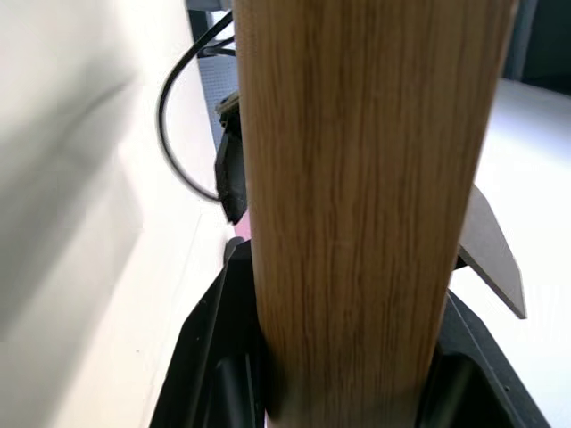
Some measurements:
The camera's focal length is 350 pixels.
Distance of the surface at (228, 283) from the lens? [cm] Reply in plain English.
Maybe 7.3 cm.

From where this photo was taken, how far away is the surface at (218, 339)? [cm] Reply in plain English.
6.0 cm from the camera.

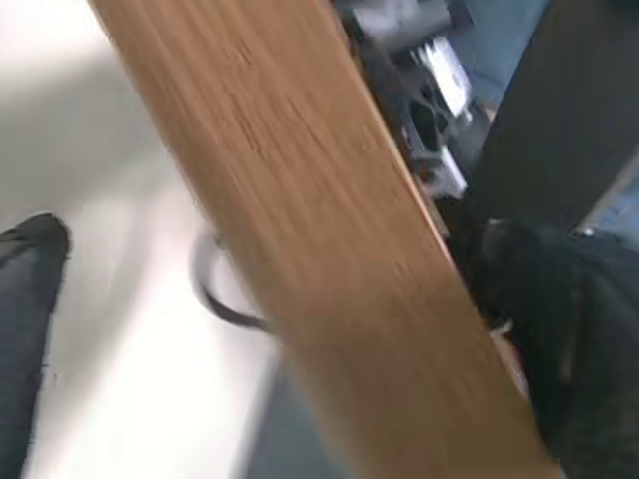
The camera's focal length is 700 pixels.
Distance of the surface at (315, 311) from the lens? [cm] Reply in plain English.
Maybe 8.9 cm.

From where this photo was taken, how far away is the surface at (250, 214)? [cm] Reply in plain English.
8.6 cm from the camera.

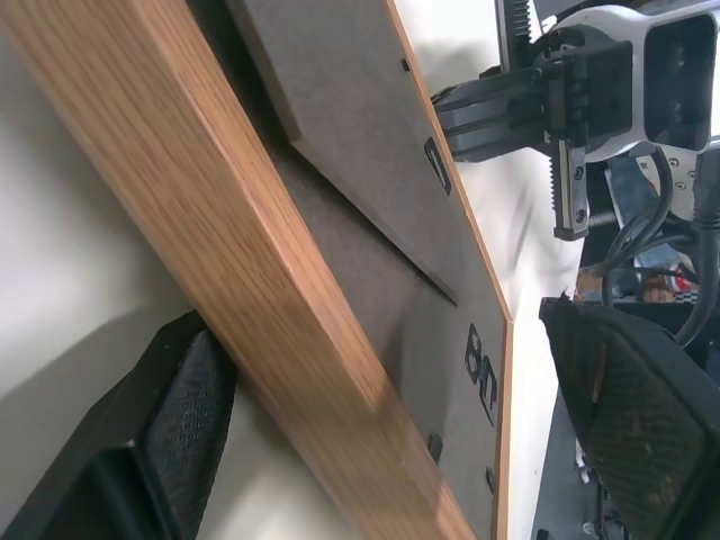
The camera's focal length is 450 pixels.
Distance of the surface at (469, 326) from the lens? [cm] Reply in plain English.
Maybe 15.3 cm.

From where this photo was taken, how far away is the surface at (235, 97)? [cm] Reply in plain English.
6.3 cm from the camera.

